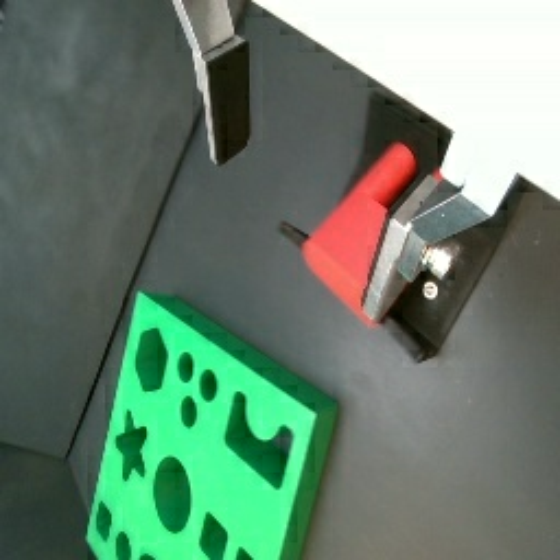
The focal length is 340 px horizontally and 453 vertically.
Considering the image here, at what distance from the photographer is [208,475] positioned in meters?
0.306

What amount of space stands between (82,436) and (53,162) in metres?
0.293

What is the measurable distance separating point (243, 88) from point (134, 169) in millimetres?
302

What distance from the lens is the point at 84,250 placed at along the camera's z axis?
17.05 inches

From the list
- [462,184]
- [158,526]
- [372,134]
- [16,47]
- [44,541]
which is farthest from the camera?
[44,541]

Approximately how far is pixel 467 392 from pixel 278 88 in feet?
0.906

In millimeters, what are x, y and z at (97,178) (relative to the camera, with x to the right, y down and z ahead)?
(-213, -94, 412)

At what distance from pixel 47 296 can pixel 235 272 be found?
0.263m

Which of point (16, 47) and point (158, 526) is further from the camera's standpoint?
point (16, 47)

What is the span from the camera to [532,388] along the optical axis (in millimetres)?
228

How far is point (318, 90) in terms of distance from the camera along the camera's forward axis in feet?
1.097

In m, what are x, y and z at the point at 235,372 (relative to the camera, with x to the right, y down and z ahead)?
(-0.034, 0.059, 0.299)

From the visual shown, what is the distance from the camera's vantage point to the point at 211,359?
31.5cm

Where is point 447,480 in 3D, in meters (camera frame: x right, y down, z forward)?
(0.128, 0.110, 0.251)

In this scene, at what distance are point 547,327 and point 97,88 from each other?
456 millimetres

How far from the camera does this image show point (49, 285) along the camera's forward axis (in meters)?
0.438

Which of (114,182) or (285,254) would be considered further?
(114,182)

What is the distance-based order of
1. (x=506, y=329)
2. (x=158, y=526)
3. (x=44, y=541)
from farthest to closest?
(x=44, y=541) → (x=158, y=526) → (x=506, y=329)

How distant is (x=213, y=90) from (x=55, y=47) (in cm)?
32.9

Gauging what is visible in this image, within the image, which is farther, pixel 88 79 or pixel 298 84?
pixel 88 79

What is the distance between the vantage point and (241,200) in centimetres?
37.4

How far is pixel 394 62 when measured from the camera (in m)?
0.072

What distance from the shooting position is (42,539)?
43.5 centimetres
